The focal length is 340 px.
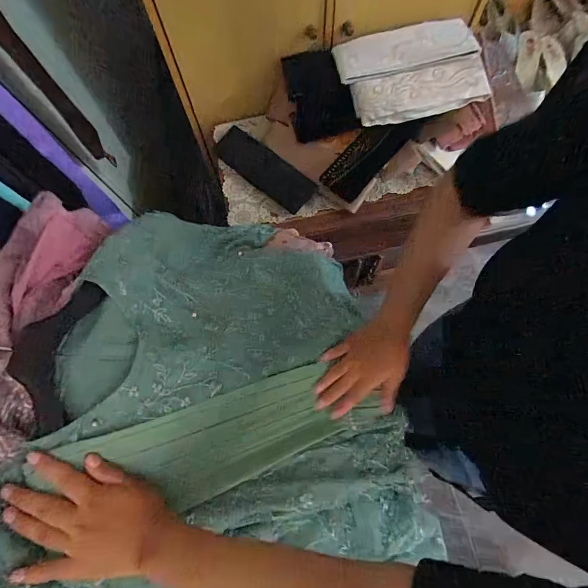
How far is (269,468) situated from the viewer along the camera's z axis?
1.371 feet

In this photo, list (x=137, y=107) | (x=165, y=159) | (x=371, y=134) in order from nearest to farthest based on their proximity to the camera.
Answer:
(x=371, y=134) < (x=137, y=107) < (x=165, y=159)

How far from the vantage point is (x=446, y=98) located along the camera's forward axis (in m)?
0.692

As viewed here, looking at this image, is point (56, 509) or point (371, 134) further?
point (371, 134)

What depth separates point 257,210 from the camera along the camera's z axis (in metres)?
0.782

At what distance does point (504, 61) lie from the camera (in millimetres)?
868

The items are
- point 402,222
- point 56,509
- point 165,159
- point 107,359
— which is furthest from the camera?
point 165,159

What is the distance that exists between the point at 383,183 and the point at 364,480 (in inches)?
23.97

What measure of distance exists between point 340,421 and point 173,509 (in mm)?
226

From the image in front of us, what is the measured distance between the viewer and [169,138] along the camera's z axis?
1094 mm

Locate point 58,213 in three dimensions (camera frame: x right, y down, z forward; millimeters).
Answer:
(-301, -102, 436)

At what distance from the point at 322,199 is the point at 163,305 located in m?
0.471

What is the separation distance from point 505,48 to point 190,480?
114.3 cm

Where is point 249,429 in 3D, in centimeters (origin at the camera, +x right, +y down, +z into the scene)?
(-5.6, 17.1, 43.0)

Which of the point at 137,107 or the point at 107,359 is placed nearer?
the point at 107,359

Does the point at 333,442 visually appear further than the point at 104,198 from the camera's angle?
No

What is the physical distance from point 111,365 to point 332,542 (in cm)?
34.1

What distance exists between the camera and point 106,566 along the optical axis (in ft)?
1.091

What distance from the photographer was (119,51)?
895 millimetres

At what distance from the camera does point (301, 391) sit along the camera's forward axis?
1.549ft

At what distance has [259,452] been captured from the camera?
0.423 metres

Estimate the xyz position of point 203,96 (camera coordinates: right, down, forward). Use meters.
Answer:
(-0.262, -0.569, 0.985)

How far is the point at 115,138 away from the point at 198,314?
87.7cm
